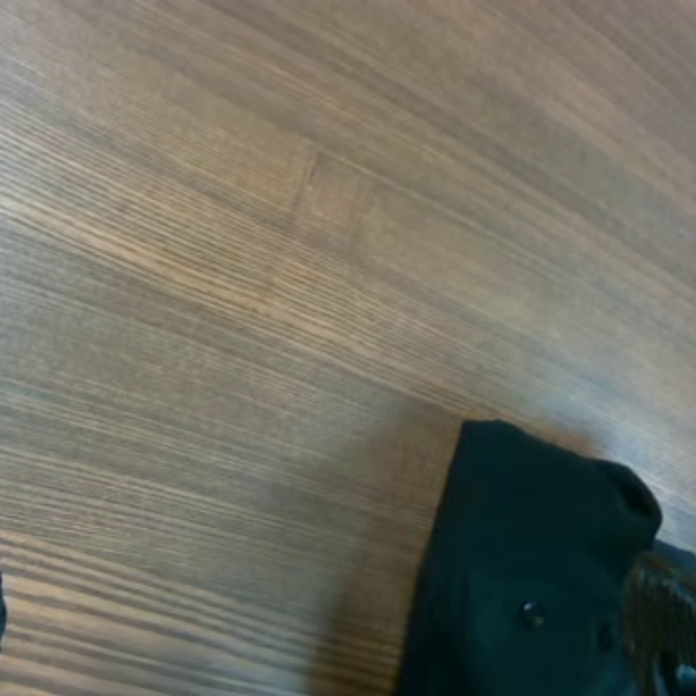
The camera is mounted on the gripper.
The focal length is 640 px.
The approach depth from the fingertips to the dark fabric at pixel column 481, row 655 is about 136 mm.
In the wrist camera view, aligning the jaws with the dark fabric at pixel column 481, row 655 takes a move of 77 mm to the right and 184 mm down.
